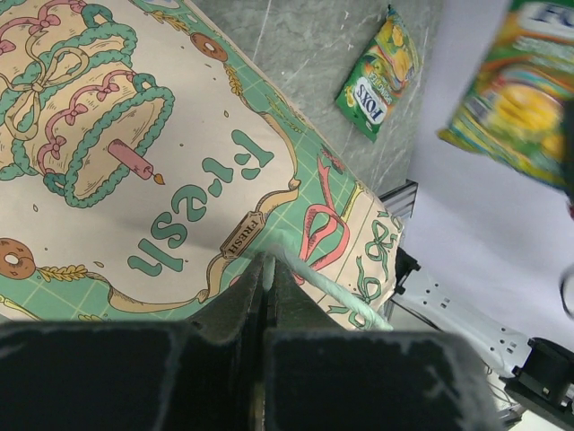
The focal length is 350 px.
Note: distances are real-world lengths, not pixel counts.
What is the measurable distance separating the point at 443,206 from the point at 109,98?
2.556 ft

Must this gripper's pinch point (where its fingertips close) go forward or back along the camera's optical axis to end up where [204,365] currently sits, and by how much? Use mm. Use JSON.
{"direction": "back", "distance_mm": 105}

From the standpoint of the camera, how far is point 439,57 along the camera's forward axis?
2.263ft

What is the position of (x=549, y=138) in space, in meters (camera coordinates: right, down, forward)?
(0.221, -0.067, 0.292)

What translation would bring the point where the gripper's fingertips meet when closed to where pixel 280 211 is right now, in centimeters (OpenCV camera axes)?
(-0.4, -2.2, 0.8)

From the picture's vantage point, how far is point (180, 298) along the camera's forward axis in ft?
0.514

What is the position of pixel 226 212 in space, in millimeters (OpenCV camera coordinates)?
(-26, -2, 152)

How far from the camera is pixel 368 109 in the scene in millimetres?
550

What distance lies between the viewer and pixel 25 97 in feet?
0.435

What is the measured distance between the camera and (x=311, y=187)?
0.544 ft

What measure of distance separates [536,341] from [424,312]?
0.495 feet

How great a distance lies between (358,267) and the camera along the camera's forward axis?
173mm

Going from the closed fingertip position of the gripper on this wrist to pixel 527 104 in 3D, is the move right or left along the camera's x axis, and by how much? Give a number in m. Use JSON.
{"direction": "right", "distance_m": 0.206}

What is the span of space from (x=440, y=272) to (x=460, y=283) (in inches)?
1.97

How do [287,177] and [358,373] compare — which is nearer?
[358,373]

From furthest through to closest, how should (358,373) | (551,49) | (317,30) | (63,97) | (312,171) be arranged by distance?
(317,30) → (551,49) → (312,171) → (63,97) → (358,373)

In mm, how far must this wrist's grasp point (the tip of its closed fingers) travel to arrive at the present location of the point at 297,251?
11

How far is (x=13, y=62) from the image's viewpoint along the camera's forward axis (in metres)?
0.130

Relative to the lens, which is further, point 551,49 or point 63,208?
point 551,49

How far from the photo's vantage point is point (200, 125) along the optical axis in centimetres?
15.0

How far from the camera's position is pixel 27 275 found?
14.8 cm

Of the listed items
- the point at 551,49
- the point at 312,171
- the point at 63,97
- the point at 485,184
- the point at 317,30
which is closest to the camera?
the point at 63,97

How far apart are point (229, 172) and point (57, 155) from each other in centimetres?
6.8

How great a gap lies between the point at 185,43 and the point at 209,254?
3.72 inches

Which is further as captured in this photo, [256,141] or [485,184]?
[485,184]

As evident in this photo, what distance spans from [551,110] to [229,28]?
304mm

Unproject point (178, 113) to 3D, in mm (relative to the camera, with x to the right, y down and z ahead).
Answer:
(-46, -44, 148)
